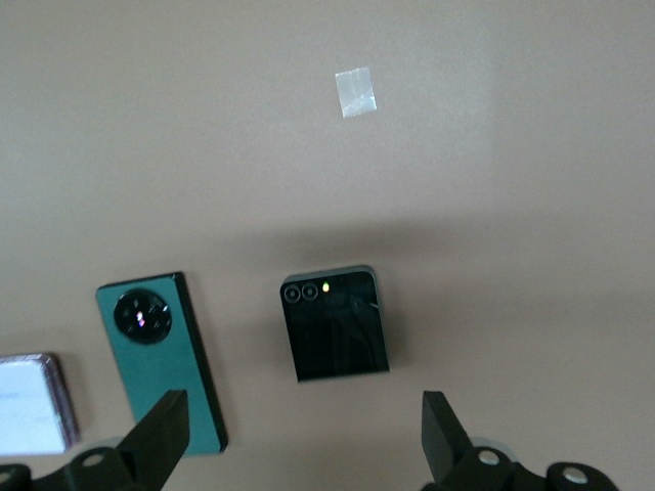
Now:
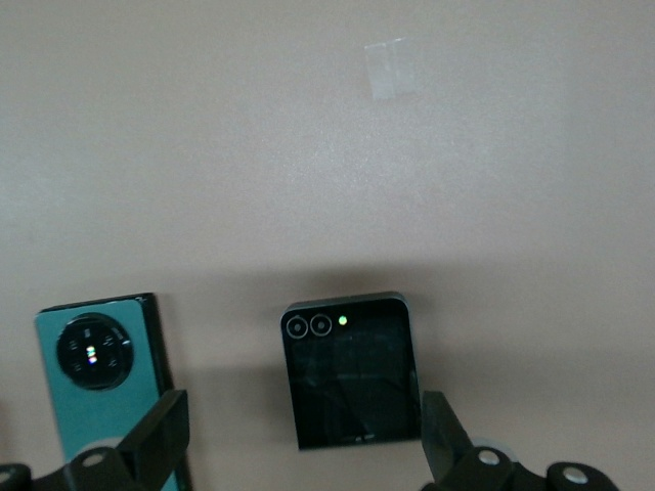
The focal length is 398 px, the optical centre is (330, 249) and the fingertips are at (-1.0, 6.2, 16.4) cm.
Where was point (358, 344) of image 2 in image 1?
[338, 304]
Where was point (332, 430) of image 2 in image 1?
[321, 367]
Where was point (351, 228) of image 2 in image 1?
[330, 217]
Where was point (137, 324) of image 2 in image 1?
[173, 296]
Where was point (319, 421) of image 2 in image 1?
[312, 361]
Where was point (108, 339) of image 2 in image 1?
[152, 307]
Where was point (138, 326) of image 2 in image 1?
[173, 298]
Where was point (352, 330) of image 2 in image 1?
[333, 295]
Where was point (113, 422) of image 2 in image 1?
[160, 368]
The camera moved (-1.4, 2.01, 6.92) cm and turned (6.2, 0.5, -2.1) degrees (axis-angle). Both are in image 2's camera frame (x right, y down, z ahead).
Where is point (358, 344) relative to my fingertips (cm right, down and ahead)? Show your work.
Same point in image 1: (338, 304)
Lens distortion: small
With the camera's turn undone = (338, 304) rotated by (-6.2, -0.5, 2.1) degrees = (332, 349)
Disparity in x = 332 − 358 = -26 px
Pixels from centre = 332 − 330 = 2 px
Depth = (focal length × move right − pixels from centre × move ahead) ÷ disparity = (398 × (-1.4) − 2 × 6.92) ÷ (-26) = (-557.2 − 13.84) ÷ (-26) = -571.04 ÷ (-26) = 22.0 cm
Right of the camera = (x − centre x) × depth ÷ focal length = (358 − 330) × 22.0 ÷ 398 = 1.5 cm
Down from the camera = (y − centre y) × depth ÷ focal length = (344 − 249) × 22.0 ÷ 398 = 5.3 cm
From the fingertips = (right, down, depth) − fingertips = (1.5, 5.3, 22.0) − (-1.0, 6.2, 16.4) = (2.5, -0.9, 5.6) cm
Between the fingers? no
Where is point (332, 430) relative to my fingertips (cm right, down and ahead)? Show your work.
Same point in image 1: (321, 367)
Lens distortion: small
With the camera's turn undone = (321, 367) rotated by (-6.2, -0.5, 2.1) degrees = (312, 415)
Disparity in x = 312 − 332 = -20 px
Pixels from centre = 312 − 330 = -18 px
Depth = (focal length × move right − pixels from centre × move ahead) ÷ disparity = (398 × (-1.4) − (-18) × 6.92) ÷ (-20) = (-557.2 − (-124.56)) ÷ (-20) = -432.64 ÷ (-20) = 21.6 cm
Right of the camera = (x − centre x) × depth ÷ focal length = (332 − 330) × 21.6 ÷ 398 = 0.1 cm
Down from the camera = (y − centre y) × depth ÷ focal length = (430 − 249) × 21.6 ÷ 398 = 9.8 cm
From the fingertips = (right, down, depth) − fingertips = (0.1, 9.8, 21.6) − (-1.0, 6.2, 16.4) = (1.1, 3.6, 5.2) cm
Between the fingers? no
